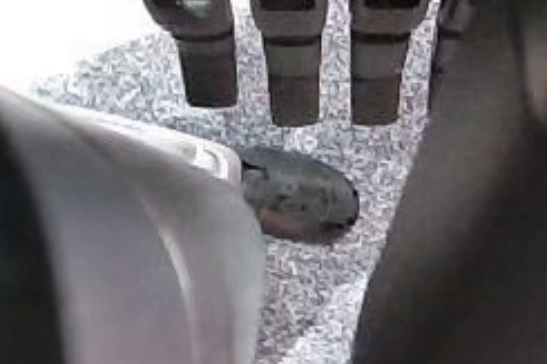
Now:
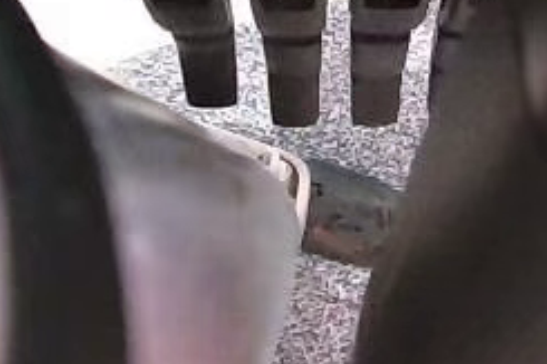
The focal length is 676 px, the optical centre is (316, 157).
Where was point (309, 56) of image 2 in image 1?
on the gripper
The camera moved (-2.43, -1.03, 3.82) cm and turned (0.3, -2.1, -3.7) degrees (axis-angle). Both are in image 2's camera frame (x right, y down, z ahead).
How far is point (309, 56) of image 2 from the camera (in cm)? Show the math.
In image 1: it moves with the camera, so can't triangulate
Depth ≈ 16.7 cm
